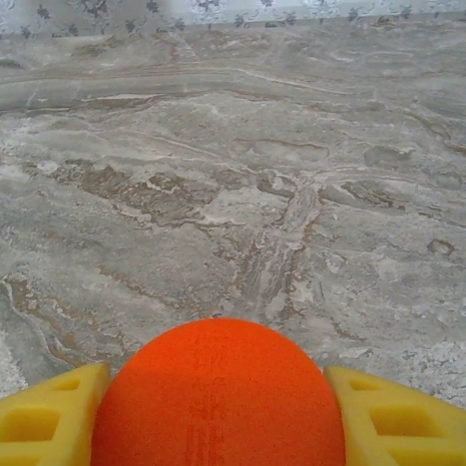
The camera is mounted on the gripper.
<question>Check the distance from my fingertips to the orange bottle at pixel <217, 401>. I need it in cm. Tell me briefly.</question>
<answer>About 1.6 cm from the orange bottle at pixel <217, 401>.</answer>
